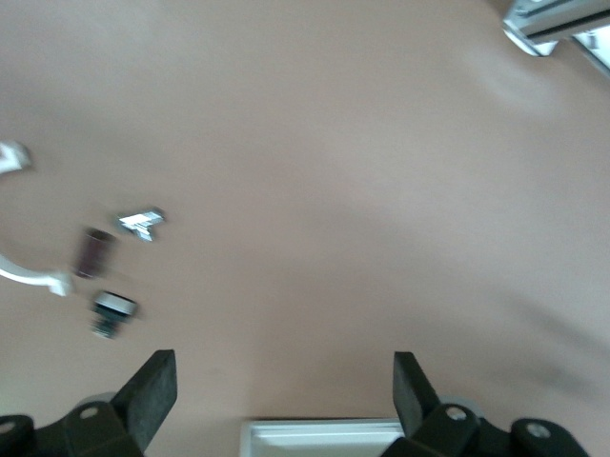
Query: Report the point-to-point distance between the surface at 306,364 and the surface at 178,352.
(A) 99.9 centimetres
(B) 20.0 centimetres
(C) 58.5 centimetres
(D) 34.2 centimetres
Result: (B)
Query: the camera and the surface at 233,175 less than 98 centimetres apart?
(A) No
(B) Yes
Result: (B)
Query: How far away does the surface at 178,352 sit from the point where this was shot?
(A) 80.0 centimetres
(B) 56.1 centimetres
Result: (B)
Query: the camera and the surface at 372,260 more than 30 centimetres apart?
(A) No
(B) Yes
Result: (B)
